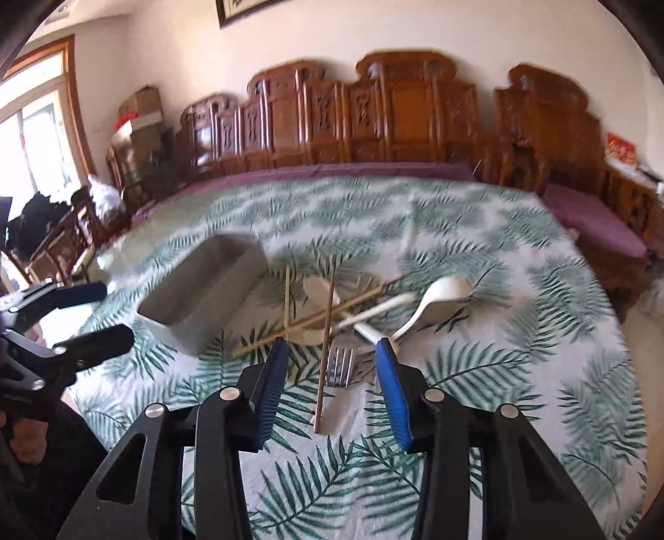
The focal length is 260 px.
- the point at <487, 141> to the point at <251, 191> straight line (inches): 35
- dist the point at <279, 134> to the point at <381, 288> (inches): 55
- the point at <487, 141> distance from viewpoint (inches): 31
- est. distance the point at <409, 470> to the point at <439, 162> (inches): 51
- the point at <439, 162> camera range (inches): 45
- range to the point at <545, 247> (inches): 14
